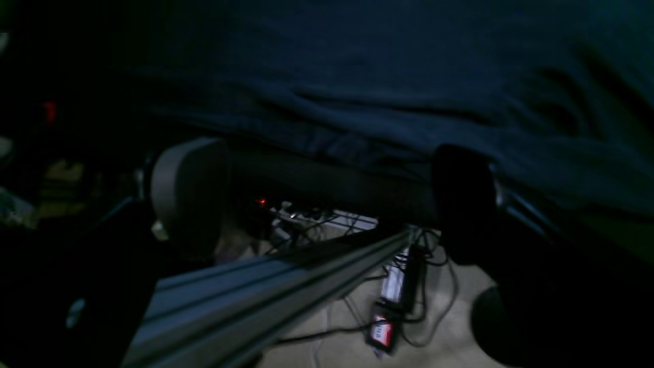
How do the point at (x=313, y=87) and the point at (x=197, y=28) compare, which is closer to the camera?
point at (x=313, y=87)
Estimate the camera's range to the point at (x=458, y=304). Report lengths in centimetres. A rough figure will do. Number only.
85
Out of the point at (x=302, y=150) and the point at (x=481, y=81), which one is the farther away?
point at (x=302, y=150)
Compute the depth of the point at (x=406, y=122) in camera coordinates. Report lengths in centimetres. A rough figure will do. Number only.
21
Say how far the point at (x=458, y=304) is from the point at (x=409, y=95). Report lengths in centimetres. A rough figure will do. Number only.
84
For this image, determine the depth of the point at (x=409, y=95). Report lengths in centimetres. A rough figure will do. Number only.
21
